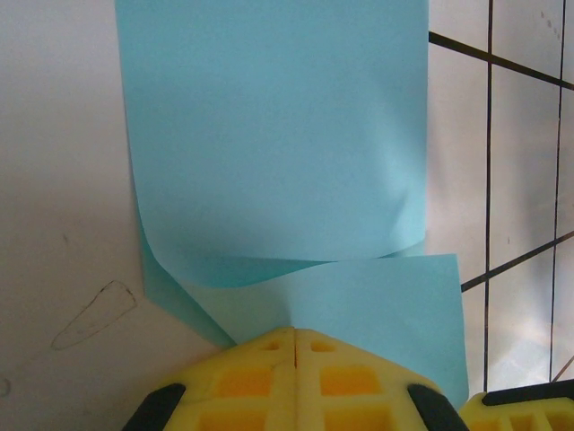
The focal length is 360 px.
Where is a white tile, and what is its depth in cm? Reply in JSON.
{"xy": [525, 101], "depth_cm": 18.4}
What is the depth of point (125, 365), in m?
0.070
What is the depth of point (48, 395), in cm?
6.3
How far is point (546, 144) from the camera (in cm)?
20.8
